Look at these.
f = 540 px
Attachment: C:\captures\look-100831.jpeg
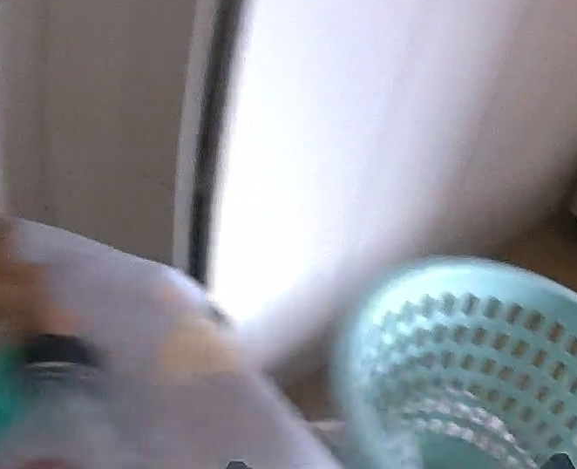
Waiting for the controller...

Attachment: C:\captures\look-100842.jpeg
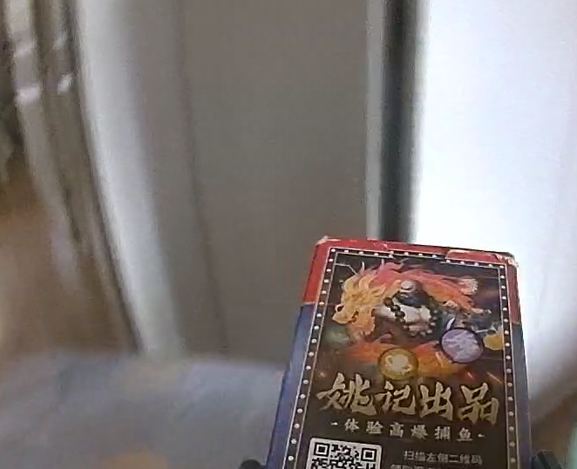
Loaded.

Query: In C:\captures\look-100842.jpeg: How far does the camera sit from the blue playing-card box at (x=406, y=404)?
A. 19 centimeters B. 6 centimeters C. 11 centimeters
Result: C. 11 centimeters
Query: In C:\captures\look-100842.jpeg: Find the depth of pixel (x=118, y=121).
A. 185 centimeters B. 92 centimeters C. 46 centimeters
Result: B. 92 centimeters
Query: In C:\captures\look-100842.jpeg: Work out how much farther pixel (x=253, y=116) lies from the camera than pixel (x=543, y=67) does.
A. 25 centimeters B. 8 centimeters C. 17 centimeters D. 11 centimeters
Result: C. 17 centimeters
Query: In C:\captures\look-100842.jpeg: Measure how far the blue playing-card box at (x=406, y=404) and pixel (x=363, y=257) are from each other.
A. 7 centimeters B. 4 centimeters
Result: B. 4 centimeters
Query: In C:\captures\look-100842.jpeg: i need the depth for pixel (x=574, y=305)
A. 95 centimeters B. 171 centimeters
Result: A. 95 centimeters
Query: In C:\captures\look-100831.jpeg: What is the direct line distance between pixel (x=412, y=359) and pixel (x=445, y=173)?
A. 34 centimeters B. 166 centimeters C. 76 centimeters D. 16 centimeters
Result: C. 76 centimeters
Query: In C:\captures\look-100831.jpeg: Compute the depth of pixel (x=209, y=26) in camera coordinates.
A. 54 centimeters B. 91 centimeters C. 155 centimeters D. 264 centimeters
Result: A. 54 centimeters
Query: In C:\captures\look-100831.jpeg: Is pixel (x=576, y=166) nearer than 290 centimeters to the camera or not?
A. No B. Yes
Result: B. Yes
